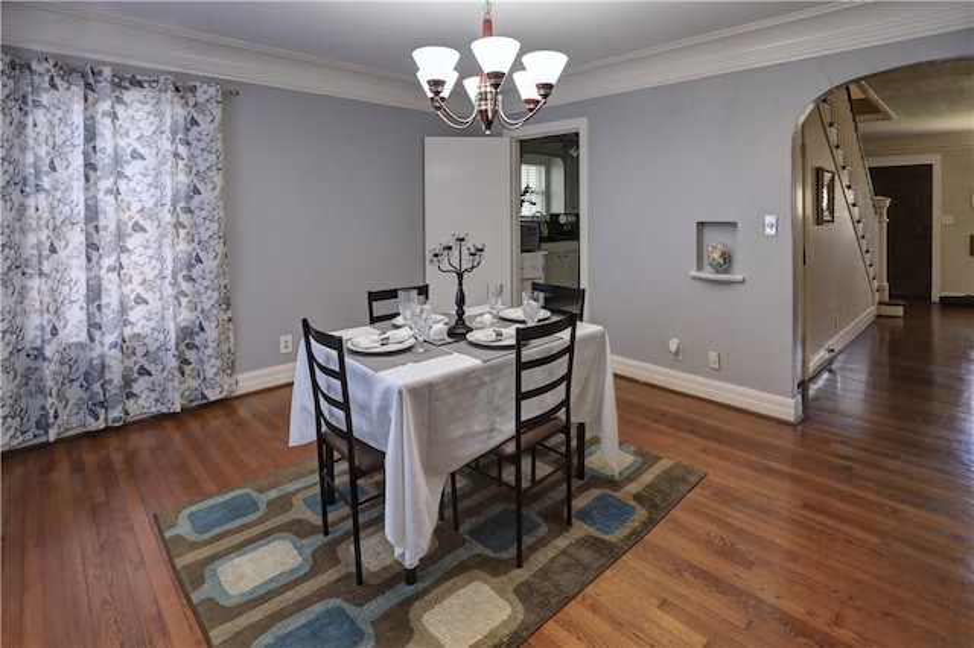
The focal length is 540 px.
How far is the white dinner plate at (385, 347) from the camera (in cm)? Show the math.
Opposite edges: (346, 348), (414, 346)
True size ~ 28.5 cm
Size in the image = sqrt((414 - 346)**2 + (348 - 346)**2) = 68 px
Distance = focal length * true size / size in the image = 540 * 28.5 / 68 = 226.3 cm
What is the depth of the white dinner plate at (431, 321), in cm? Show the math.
Opposite edges: (391, 320), (448, 319)
True size ~ 29.6 cm
Size in the image = sqrt((448 - 391)**2 + (320 - 319)**2) = 57 px
Distance = focal length * true size / size in the image = 540 * 29.6 / 57 = 280.4 cm
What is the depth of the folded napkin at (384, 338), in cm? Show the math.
Opposite edges: (349, 345), (412, 333)
True size ~ 28.6 cm
Size in the image = sqrt((412 - 349)**2 + (345 - 333)**2) = 64 px
Distance = focal length * true size / size in the image = 540 * 28.6 / 64 = 241.3 cm
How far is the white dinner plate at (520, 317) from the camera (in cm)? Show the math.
Opposite edges: (498, 314), (551, 314)
True size ~ 28.6 cm
Size in the image = 551 - 498 = 53 px
Distance = focal length * true size / size in the image = 540 * 28.6 / 53 = 291.4 cm
